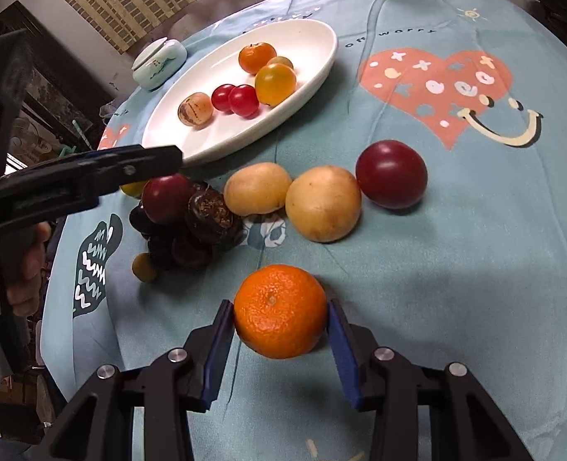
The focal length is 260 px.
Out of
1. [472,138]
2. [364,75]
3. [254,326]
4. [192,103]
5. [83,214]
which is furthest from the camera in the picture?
[83,214]

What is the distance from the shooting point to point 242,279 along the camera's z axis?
0.168 m

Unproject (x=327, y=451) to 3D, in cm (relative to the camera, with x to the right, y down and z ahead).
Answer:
(2.4, 11.8, 9.7)

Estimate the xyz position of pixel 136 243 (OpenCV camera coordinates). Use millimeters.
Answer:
(-155, 13, 237)

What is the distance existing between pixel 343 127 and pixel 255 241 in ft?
0.360

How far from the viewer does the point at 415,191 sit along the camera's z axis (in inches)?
4.72

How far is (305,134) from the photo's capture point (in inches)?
7.67

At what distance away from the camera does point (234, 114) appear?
0.810 ft

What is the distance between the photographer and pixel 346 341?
86 millimetres

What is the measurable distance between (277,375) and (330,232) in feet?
0.287

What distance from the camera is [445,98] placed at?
6.09 inches

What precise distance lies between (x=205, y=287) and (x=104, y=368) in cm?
11.8

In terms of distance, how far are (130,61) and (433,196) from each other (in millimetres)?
1651

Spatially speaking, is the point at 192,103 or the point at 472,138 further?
the point at 192,103

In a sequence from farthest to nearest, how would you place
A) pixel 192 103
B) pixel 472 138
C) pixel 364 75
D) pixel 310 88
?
pixel 192 103 → pixel 364 75 → pixel 310 88 → pixel 472 138

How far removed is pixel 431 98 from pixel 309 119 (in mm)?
106

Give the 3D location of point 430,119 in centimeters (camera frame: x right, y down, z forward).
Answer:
(10.9, -8.4, 15.5)

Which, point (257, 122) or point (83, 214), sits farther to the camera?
point (83, 214)

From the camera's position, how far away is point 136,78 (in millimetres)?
430

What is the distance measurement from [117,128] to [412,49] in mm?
568

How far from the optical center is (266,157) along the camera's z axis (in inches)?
7.95

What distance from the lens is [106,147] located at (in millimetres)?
424

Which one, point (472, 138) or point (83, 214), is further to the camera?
point (83, 214)
